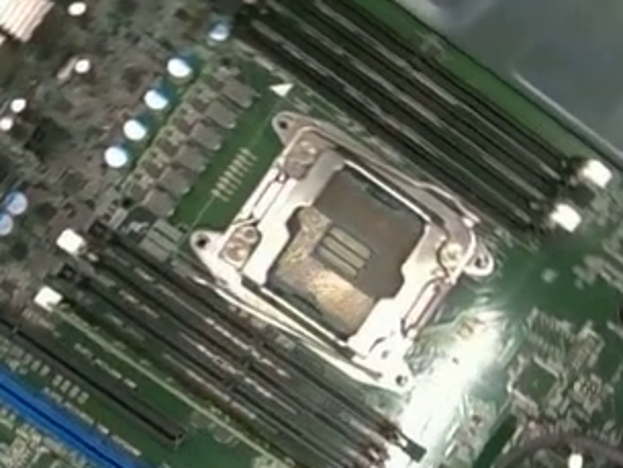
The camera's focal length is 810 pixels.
Query: Depth estimate for the surface at (105, 160), please.
1) 31 cm
2) 50 cm
Result: 1) 31 cm
Query: Find the distance between the surface at (141, 74) and the camera.
1) 76 cm
2) 49 cm
3) 31 cm
4) 20 cm
Result: 3) 31 cm
Query: From the camera's point of view, is the surface at (568, 262) more than 20 cm away?
1) Yes
2) No
Result: 1) Yes
Query: Verify: the surface at (476, 129) has smaller depth from the camera than the surface at (528, 5).
1) No
2) Yes
Result: 1) No
